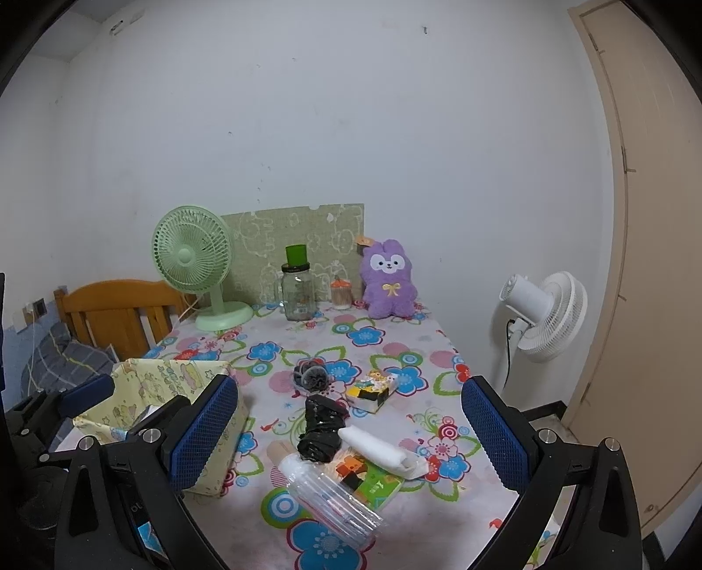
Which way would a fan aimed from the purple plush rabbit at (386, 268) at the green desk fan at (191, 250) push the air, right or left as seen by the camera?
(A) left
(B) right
A
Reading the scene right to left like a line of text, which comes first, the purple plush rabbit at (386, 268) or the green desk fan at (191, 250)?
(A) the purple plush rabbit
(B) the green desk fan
A
